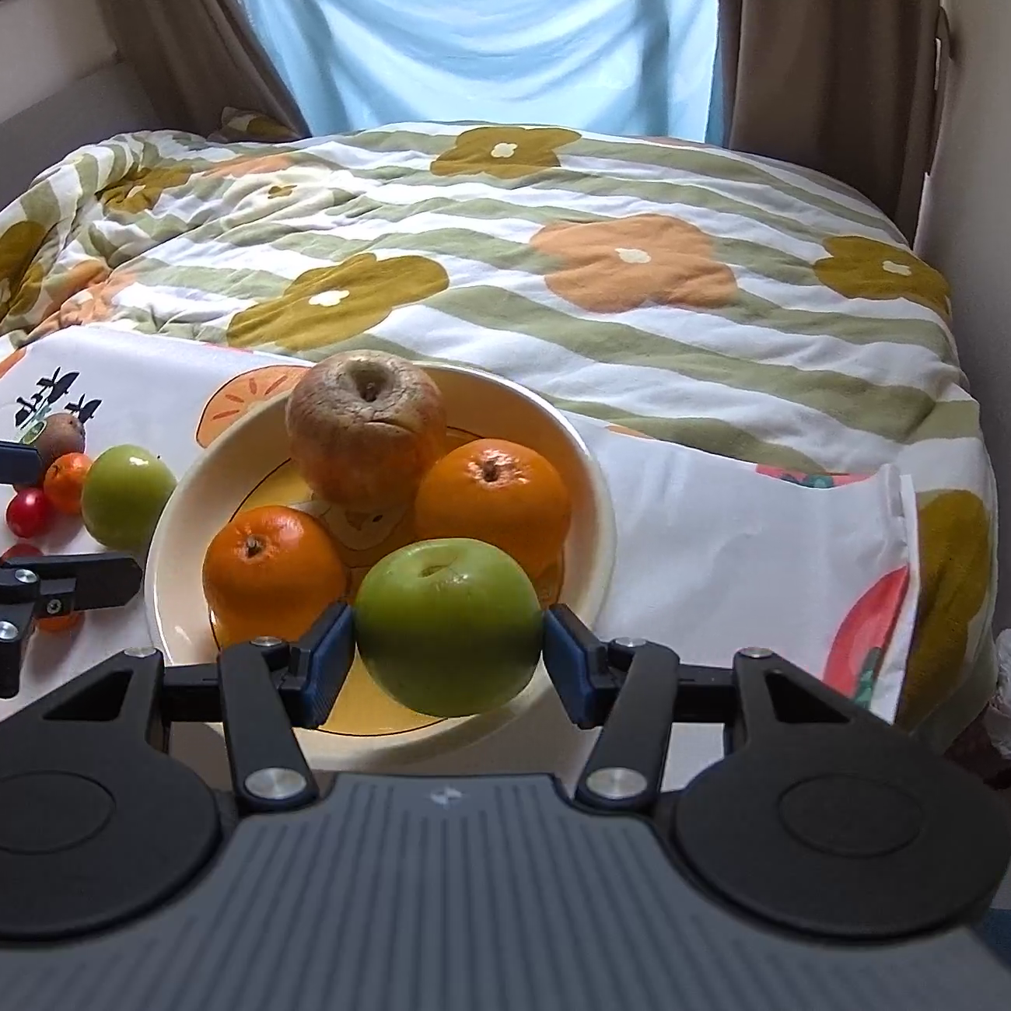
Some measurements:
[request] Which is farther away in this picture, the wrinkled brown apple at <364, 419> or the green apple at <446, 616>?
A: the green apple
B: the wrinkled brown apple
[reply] B
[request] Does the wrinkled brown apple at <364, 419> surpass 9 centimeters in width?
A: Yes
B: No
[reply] B
